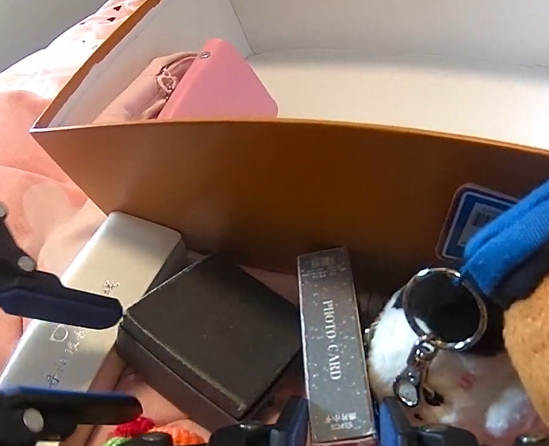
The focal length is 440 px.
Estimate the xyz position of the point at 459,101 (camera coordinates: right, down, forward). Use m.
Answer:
(0.128, -0.091, 0.292)

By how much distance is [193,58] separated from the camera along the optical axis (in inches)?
11.25

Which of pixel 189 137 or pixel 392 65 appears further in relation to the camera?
pixel 392 65

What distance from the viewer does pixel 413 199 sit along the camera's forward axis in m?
0.153

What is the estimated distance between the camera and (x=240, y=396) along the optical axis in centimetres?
17.5

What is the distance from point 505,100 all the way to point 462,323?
22.1 cm

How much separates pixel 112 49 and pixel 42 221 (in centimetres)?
14.5

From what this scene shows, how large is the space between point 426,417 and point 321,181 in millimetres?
95

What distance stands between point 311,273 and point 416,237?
0.162 ft

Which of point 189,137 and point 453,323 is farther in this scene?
point 189,137

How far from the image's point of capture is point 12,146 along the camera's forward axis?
34.4 cm

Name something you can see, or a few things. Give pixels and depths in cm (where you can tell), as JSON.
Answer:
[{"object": "blue cap", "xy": [534, 227], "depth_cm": 9.5}, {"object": "blue card", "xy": [473, 215], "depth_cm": 14.4}, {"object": "panda keychain plush", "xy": [431, 352], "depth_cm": 13.7}, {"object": "silver glasses case", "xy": [125, 255]}, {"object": "black box", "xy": [208, 337], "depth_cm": 19.3}, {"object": "pink wallet", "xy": [220, 90], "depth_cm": 28.3}]

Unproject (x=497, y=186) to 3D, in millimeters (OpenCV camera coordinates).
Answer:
(70, -14, 130)

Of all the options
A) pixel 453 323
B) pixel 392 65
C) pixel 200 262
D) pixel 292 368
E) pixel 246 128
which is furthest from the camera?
pixel 392 65

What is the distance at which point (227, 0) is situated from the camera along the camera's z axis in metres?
0.358

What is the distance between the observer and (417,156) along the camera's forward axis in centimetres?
13.7

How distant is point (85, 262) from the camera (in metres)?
0.238

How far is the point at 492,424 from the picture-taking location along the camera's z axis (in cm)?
13.0
